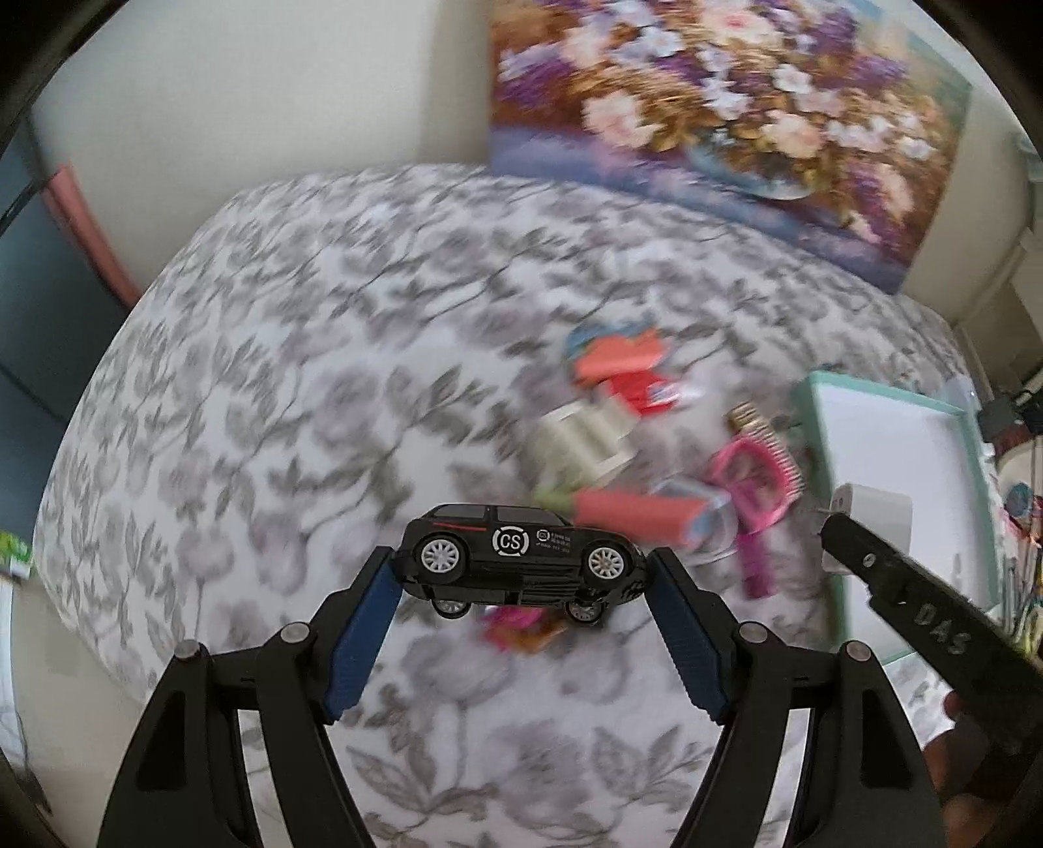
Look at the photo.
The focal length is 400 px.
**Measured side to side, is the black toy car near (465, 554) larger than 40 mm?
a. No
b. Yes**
a

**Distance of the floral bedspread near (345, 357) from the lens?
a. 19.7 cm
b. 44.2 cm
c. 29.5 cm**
c

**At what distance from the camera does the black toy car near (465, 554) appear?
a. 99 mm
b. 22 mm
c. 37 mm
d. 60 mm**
a

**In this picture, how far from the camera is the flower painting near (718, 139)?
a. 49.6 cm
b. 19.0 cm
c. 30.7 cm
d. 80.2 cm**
c

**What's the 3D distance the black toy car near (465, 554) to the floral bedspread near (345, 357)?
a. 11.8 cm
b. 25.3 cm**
b

